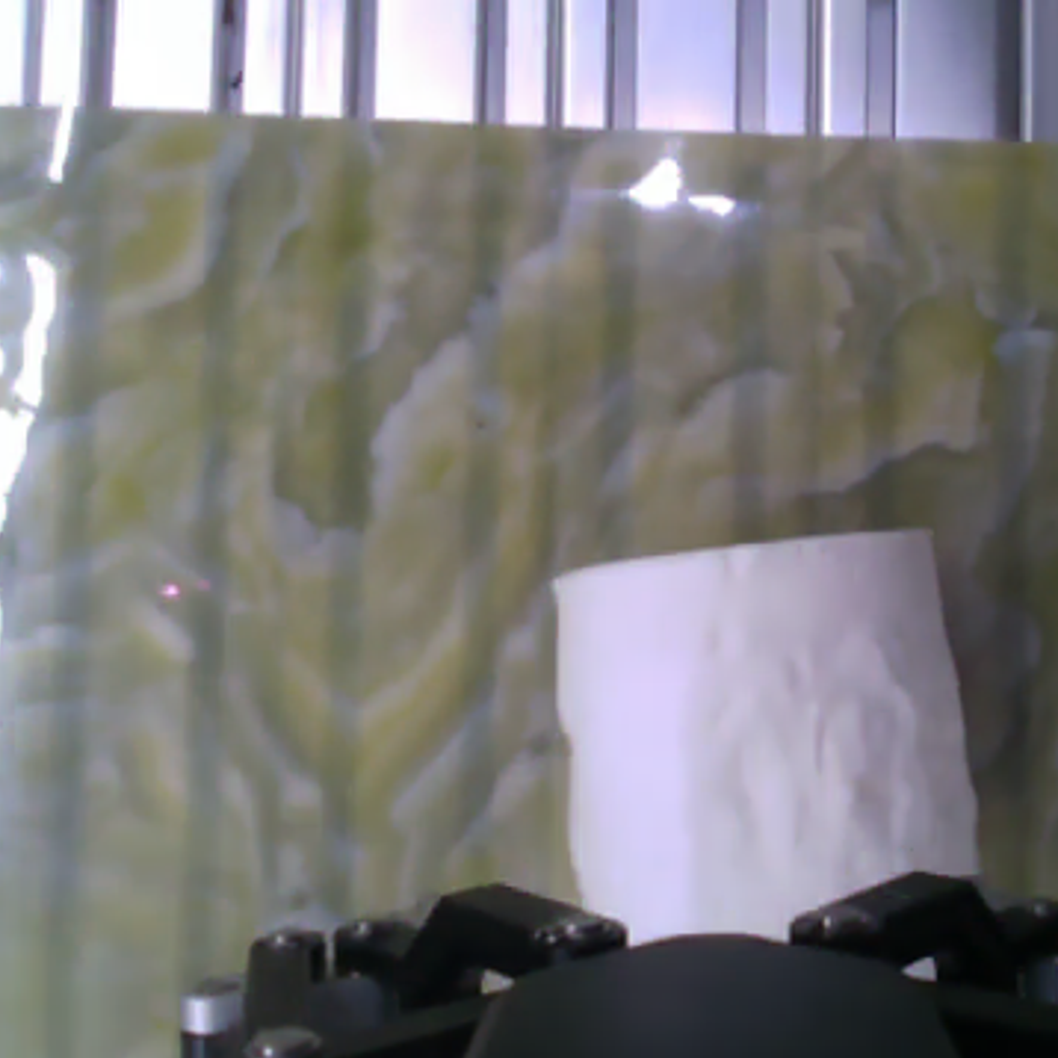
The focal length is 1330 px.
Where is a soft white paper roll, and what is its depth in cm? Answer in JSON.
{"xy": [760, 693], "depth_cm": 30.9}
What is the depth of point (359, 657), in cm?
39.7
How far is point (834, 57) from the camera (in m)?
0.41
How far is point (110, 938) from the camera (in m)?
0.39
